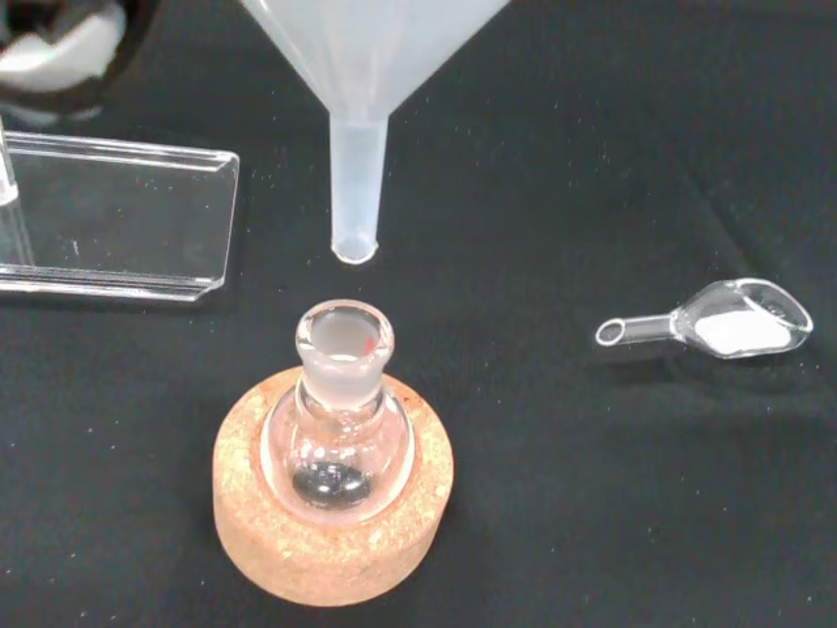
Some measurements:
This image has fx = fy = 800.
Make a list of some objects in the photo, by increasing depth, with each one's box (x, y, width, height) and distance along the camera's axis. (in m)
clear glass flask: [262, 300, 153, 226]; 0.241 m
clear plastic tray: [0, 132, 239, 170]; 0.361 m
glass weighing funnel: [595, 279, 218, 79]; 0.372 m

